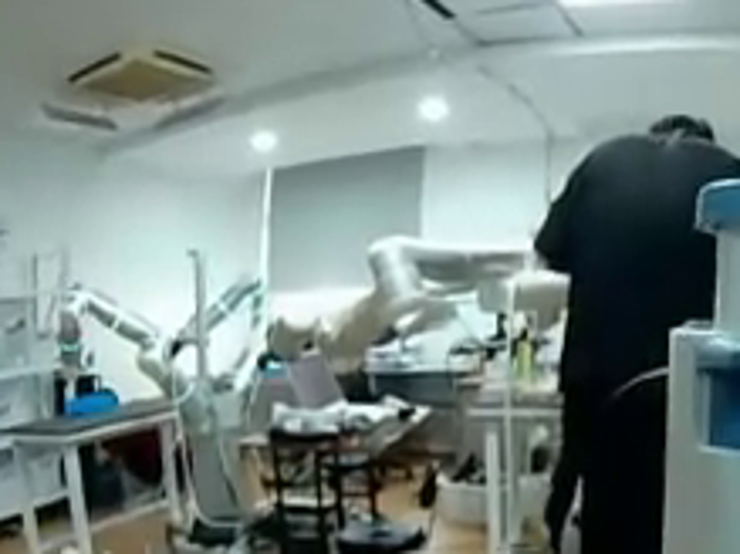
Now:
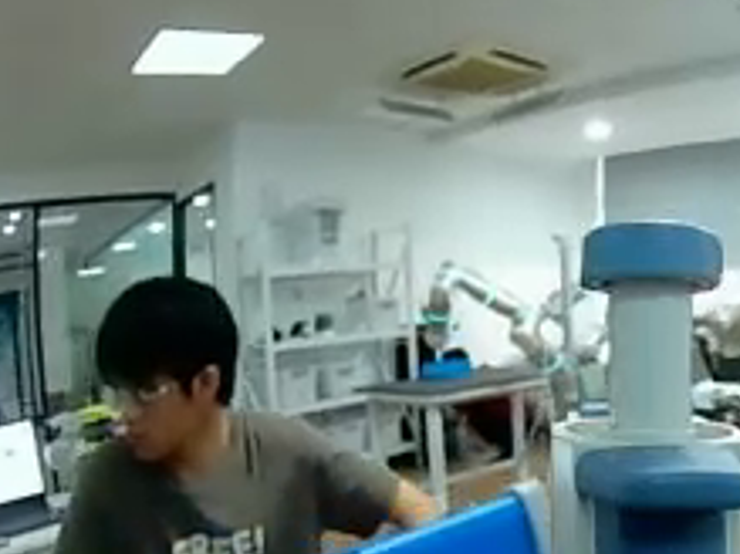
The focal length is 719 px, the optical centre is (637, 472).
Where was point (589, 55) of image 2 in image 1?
[255, 57]
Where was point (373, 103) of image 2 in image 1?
[39, 111]
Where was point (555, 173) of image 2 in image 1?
[222, 188]
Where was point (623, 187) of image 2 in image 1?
[290, 202]
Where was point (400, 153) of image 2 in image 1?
[68, 168]
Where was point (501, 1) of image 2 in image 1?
out of view
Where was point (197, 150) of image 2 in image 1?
out of view
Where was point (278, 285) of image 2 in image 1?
out of view
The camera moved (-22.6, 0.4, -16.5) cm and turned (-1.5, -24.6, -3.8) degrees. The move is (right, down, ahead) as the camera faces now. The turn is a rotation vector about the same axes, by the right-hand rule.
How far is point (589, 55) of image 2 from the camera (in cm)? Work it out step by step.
In image 1: (255, 57)
Lens distortion: too large to triangulate
Estimated depth ≈ 363.9 cm
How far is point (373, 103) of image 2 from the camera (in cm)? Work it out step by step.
In image 1: (39, 111)
Lens distortion: too large to triangulate
Estimated depth ≈ 412.2 cm
